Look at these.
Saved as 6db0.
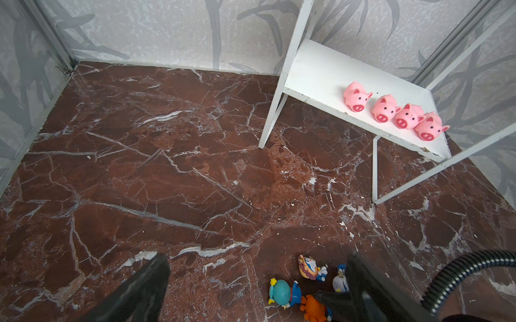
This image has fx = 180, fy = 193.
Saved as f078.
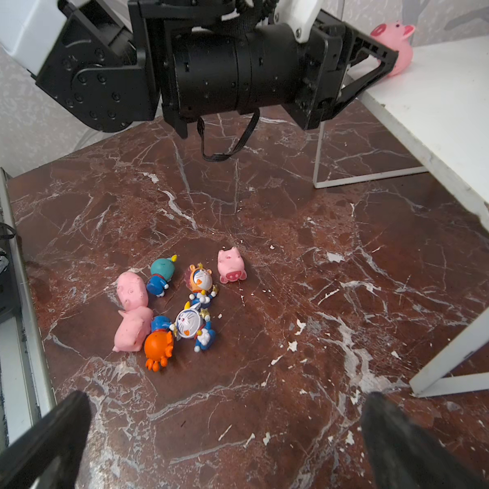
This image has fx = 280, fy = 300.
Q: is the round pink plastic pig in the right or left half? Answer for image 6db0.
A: right
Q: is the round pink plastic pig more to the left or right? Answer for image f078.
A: right
